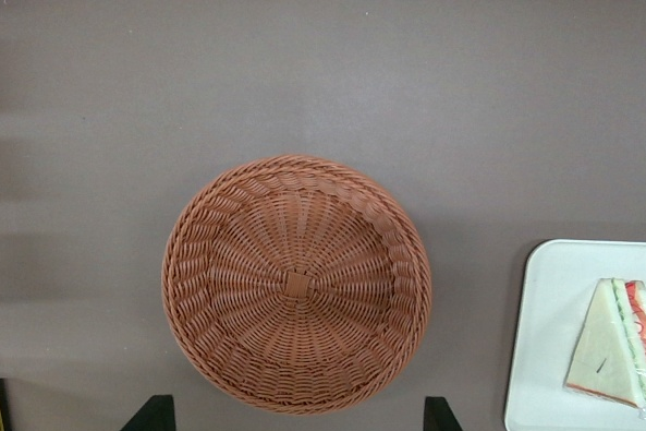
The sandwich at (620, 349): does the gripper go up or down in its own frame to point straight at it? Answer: Down.
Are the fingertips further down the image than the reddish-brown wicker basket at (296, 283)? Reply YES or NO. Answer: YES.
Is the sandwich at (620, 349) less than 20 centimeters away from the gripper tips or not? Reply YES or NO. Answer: NO.
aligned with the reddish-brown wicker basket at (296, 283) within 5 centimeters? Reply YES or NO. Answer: YES.
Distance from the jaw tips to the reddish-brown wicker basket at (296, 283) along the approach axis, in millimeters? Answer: 334 millimeters.
